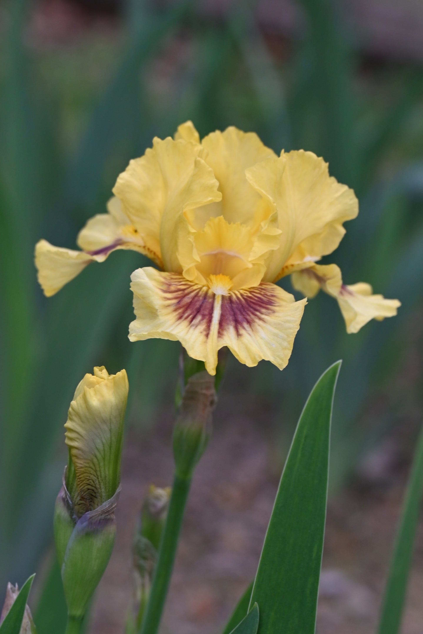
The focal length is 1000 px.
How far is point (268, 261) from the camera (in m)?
0.288
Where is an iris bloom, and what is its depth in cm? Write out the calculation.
Location: (223, 245)
Edges: (40, 240), (397, 301)
Span in pixels = √((397 - 40)² + (301 - 240)²) = 362 px
Actual span ≈ 10.6 cm
Distance from the camera = focal length · actual span / span in pixels = 1000 · 10.6 / 362 = 29.3 cm
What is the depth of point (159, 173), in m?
0.293
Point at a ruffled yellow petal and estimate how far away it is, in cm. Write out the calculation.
Location: (215, 317)
Edges: (134, 302), (296, 332)
Span in pixels = √((296 - 134)² + (332 - 302)²) = 165 px
Actual span ≈ 4.3 cm
Distance from the camera = focal length · actual span / span in pixels = 1000 · 4.3 / 165 = 26.1 cm
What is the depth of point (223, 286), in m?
0.285
